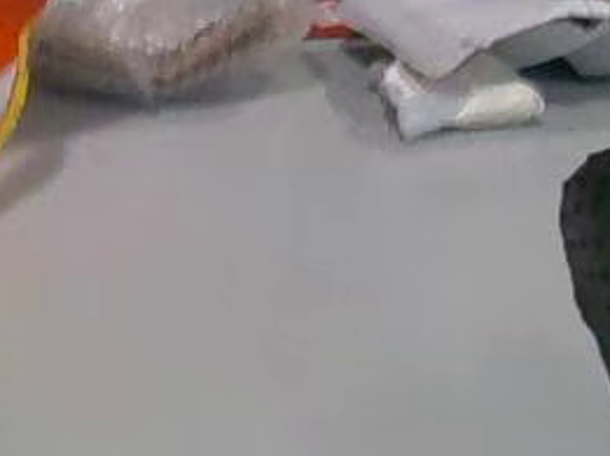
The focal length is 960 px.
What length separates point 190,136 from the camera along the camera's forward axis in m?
0.354

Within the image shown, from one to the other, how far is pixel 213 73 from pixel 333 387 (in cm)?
15.9

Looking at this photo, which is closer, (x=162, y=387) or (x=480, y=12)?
(x=162, y=387)

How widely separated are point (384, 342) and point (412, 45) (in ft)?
0.488

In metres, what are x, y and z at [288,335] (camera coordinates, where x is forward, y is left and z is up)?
(0.266, 0.005, -0.029)

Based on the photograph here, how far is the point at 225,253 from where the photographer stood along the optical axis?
297 mm

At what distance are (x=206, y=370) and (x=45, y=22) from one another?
154 millimetres

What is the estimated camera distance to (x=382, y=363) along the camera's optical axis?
0.262 m

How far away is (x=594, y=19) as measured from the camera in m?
0.373

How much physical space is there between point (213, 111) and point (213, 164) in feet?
0.135

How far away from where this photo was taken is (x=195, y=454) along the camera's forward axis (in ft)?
0.744

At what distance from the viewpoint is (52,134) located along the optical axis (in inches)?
13.51

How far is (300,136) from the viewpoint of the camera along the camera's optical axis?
1.196 feet

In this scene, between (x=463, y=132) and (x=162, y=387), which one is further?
(x=463, y=132)

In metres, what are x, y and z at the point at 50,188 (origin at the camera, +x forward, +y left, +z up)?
(0.315, 0.087, 0.013)

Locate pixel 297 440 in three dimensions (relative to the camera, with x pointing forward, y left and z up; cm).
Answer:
(23.5, 0.2, -5.1)

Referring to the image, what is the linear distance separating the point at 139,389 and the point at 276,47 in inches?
7.16

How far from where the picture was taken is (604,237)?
0.098 metres

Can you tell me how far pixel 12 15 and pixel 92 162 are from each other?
68 millimetres

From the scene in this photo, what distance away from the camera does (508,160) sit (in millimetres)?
368
